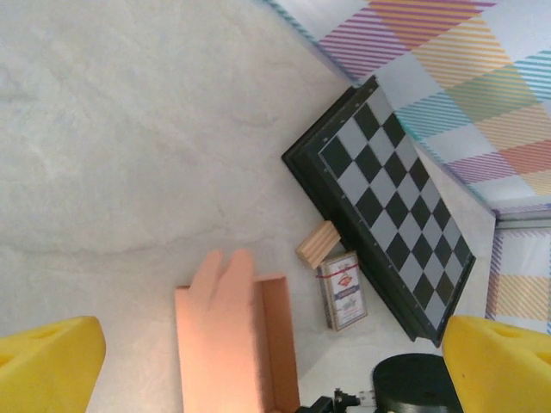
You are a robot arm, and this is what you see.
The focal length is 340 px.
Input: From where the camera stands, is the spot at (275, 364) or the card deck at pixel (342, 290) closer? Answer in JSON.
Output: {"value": "spot at (275, 364)"}
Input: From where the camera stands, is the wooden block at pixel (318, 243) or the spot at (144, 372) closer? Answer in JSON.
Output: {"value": "spot at (144, 372)"}
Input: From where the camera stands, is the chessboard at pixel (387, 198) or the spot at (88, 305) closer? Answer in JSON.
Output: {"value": "spot at (88, 305)"}
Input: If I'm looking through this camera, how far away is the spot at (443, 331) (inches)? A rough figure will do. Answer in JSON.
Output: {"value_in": 20}
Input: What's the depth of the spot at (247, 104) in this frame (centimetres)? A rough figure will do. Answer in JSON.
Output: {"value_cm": 39}
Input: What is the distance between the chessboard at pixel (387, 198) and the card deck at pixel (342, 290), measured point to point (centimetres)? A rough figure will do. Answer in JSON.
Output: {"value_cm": 14}
